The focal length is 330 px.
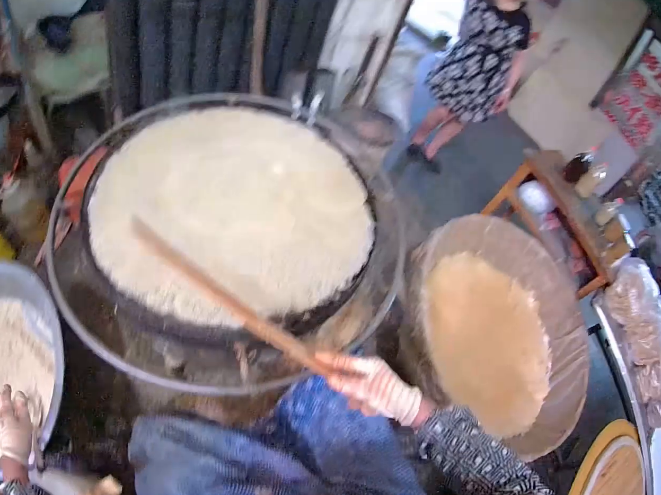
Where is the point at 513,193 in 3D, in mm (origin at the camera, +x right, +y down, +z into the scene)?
(687, -207, 1074)

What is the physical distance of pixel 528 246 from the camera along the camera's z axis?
1006 millimetres

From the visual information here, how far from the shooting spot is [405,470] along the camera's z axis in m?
0.448

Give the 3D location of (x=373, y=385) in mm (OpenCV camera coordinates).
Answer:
(61, 183, 406)

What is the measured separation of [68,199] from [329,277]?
22.75 inches

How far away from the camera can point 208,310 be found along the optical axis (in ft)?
1.621

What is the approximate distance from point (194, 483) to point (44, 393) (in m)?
0.475

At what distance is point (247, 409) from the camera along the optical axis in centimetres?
84.7

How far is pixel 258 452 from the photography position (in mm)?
504

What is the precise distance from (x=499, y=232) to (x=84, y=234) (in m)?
1.155

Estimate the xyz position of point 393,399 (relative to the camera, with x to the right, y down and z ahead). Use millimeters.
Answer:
(89, 203, 400)

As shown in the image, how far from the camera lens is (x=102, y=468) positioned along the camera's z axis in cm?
52.5

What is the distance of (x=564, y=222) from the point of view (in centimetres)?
96.8

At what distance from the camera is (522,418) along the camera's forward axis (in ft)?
2.633

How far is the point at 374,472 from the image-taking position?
0.442 meters

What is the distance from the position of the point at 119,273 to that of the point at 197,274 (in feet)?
0.472

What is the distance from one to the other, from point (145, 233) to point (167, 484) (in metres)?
0.439

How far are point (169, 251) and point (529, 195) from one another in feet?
3.821
